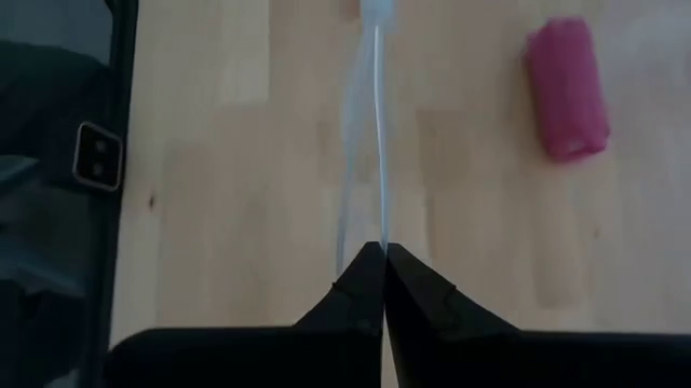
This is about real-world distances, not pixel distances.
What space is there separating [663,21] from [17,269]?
60.9 centimetres

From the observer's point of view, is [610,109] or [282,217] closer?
[282,217]

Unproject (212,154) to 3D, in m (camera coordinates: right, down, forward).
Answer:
(-0.115, -0.034, 0.293)

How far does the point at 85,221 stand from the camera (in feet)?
0.910

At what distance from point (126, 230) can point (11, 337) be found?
112 millimetres

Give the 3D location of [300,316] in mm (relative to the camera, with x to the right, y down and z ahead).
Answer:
(-37, 94, 271)

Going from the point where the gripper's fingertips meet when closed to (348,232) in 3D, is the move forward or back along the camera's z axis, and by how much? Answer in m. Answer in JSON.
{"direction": "forward", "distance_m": 0.176}

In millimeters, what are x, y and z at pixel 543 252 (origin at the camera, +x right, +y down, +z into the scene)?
(161, 48, 287)

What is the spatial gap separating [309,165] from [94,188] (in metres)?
0.165

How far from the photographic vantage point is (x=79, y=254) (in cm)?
27.5

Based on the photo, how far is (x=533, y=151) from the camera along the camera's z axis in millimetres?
304

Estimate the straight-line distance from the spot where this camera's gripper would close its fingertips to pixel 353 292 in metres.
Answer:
0.040

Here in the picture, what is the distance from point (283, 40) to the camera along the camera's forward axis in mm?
315

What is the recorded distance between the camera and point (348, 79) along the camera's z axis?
1.016ft

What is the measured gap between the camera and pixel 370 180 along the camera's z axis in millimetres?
294

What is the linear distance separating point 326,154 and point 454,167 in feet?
0.358

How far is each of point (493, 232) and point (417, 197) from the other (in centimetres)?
6.9

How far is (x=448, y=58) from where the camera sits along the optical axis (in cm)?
31.7

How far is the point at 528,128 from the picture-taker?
30.8 centimetres

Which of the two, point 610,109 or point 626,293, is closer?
point 626,293

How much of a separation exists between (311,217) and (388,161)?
80mm

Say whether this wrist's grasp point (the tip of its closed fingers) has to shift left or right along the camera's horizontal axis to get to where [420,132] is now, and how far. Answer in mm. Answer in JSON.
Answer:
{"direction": "right", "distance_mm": 52}

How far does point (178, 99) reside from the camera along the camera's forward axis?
301 millimetres

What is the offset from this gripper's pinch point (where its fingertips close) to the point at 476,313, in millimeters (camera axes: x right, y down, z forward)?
(13, 3, -46)
